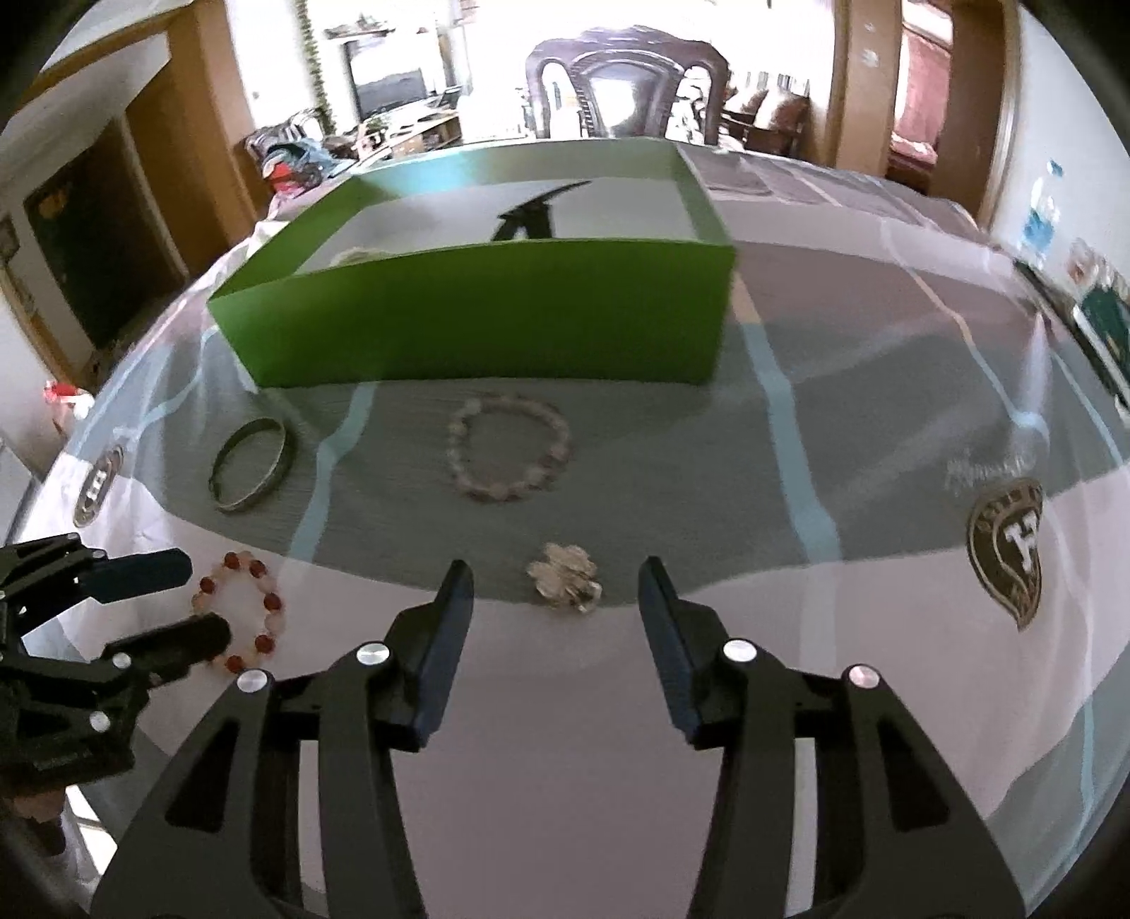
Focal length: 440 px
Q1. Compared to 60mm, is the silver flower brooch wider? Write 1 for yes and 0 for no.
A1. 0

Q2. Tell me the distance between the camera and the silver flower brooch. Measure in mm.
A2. 147

